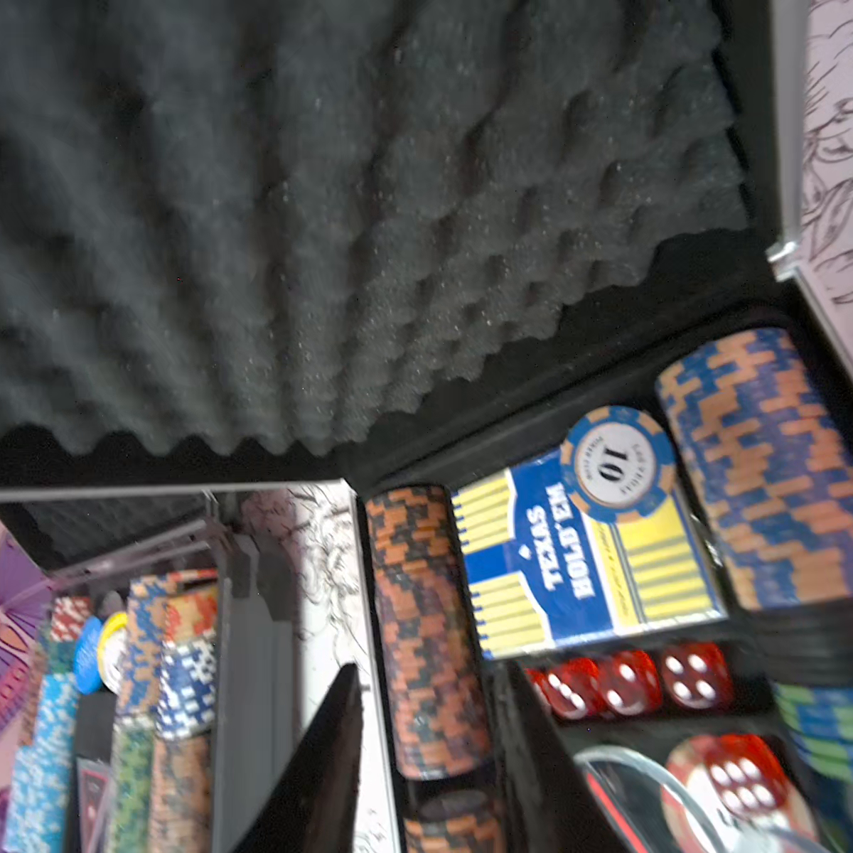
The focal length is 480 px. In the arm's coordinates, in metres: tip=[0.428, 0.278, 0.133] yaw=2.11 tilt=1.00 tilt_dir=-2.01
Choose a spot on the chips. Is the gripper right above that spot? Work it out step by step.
Chips: pixel (422, 627)
Where the gripper would land: (620, 645)
Offset right in the image ≈ -0.073 m
Offset up in the image ≈ 0.002 m
Image right, in the arm's axes = (cos(yaw), sin(yaw)) = (cos(2.11), sin(2.11)) = (-0.513, 0.858)
Image up, in the arm's axes = (-sin(yaw), cos(yaw)) = (-0.858, -0.513)
Move = offset right × image right + offset up × image up = -0.073 × (-0.513, 0.858) + 0.002 × (-0.858, -0.513) = (0.036, -0.064) m
Goal = tip + move = (0.428, 0.278) + (0.036, -0.064) = (0.464, 0.214) m
Length of the move = √(0.036² + (-0.064)²) = 0.073 m
Lined up (within 0.02 m)? 0.073 ≥ 0.02, so no
